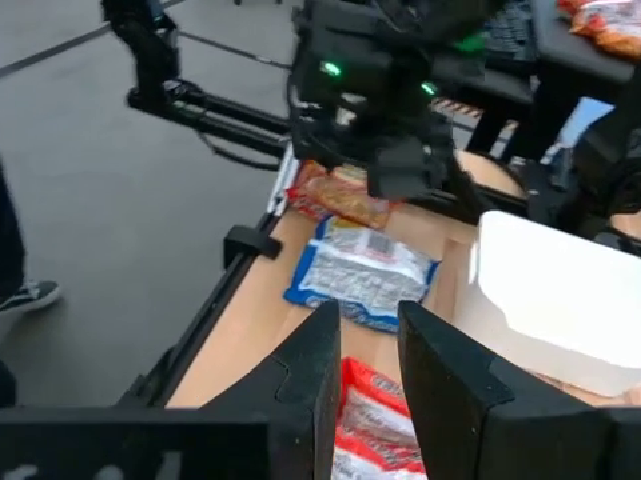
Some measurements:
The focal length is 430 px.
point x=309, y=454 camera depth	6 cm
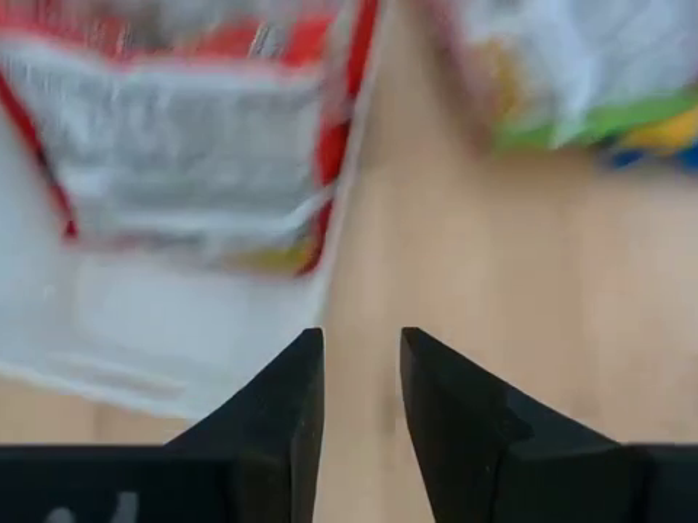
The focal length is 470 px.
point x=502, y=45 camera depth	20 cm
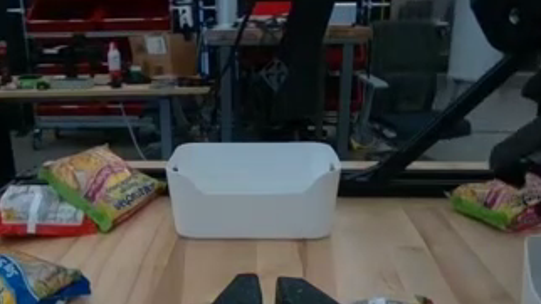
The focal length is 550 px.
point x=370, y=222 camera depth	68 cm
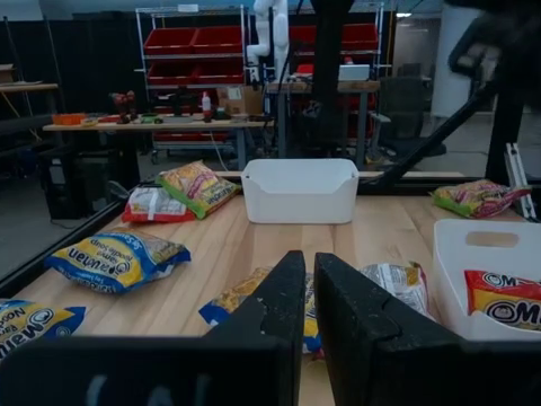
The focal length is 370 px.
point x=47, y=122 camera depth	363 cm
